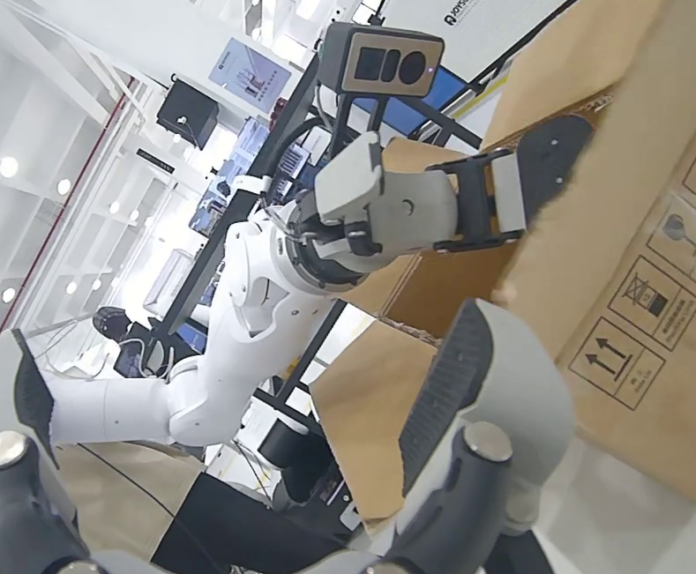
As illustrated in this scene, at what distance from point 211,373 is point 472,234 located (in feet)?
1.018

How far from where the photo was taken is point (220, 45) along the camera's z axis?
398.2 cm

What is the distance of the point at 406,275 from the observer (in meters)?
0.555

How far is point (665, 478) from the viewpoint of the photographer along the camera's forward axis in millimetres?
277

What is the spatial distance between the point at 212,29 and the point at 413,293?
4.422 metres

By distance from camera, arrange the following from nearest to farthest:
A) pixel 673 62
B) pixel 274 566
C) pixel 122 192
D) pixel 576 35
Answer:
pixel 673 62 < pixel 576 35 < pixel 274 566 < pixel 122 192

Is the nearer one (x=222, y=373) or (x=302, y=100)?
(x=222, y=373)

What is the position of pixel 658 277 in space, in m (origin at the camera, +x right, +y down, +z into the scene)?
(0.164, -0.004, 0.258)

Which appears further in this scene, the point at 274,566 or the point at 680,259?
the point at 274,566

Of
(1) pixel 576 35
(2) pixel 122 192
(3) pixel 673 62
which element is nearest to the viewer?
(3) pixel 673 62

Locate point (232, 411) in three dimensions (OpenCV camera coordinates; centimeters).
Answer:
(-13.0, 14.5, 46.4)

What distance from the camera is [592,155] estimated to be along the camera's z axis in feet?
0.748

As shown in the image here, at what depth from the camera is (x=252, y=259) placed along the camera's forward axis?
354 mm

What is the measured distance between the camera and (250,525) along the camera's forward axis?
98.0 centimetres

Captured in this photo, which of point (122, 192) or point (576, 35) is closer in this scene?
point (576, 35)

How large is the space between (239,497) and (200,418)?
0.678 meters

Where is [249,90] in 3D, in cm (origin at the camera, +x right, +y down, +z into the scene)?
(-98.4, -193.0, 413.6)

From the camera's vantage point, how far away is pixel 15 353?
8.7cm

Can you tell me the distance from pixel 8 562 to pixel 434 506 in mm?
64

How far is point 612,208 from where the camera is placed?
0.241 metres

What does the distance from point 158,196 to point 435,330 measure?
245.72 inches

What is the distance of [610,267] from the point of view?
0.819 ft

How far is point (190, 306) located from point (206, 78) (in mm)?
3806
